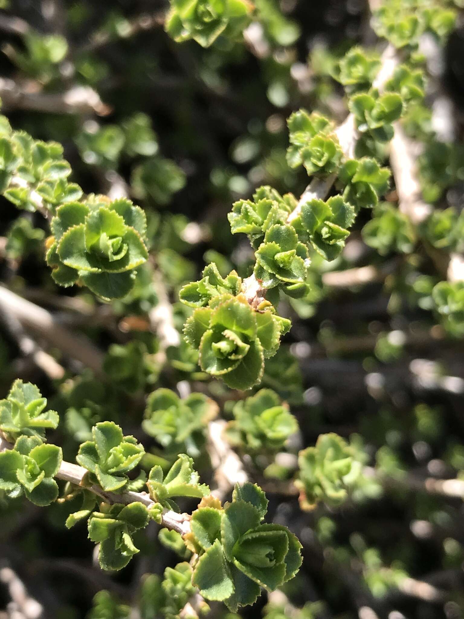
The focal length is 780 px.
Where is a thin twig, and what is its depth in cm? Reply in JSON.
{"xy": [127, 33], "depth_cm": 15.9}
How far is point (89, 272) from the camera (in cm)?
10.4
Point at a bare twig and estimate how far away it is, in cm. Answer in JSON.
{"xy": [407, 177], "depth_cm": 15.6}
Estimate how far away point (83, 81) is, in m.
0.158
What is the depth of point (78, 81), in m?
0.157
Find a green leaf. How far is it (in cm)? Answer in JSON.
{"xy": [213, 574], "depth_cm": 9.2}
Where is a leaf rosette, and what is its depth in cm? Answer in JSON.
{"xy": [242, 550], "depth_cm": 9.3}
